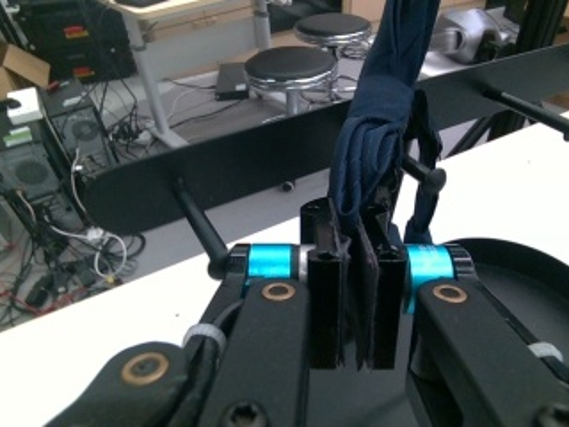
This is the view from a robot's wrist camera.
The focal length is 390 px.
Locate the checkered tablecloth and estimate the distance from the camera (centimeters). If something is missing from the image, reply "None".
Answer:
None
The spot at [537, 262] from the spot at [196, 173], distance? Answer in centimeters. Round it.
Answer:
28 centimetres.
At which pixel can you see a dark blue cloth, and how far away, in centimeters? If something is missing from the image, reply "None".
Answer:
[388, 114], 10 centimetres
